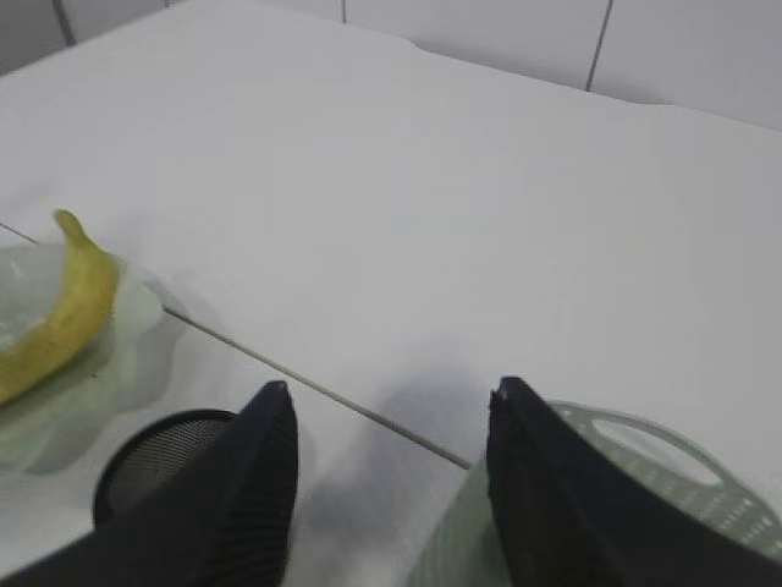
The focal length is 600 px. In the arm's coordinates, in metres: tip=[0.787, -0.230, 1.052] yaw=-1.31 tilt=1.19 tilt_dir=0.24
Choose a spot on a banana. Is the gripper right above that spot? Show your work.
Banana: at (80, 314)
Spot straight below the gripper: below the picture
Gap right in the picture ≈ -0.208 m
Gap up in the picture ≈ 0.218 m
Picture right, in the arm's axes = (cos(yaw), sin(yaw)) = (cos(-1.31), sin(-1.31)) = (0.258, -0.966)
Picture up, in the arm's axes = (-sin(yaw), cos(yaw)) = (0.966, 0.258)
Move = gap right * picture right + gap up * picture up = -0.208 * (0.258, -0.966) + 0.218 * (0.966, 0.258) = (0.157, 0.257) m
Target = tip + move = (0.787, -0.230) + (0.157, 0.257) = (0.944, 0.027) m
Distance to move = sqrt(0.157^2 + 0.257^2) = 0.301 m
Lined up (within 0.02 m)? 0.301 >= 0.02, so no
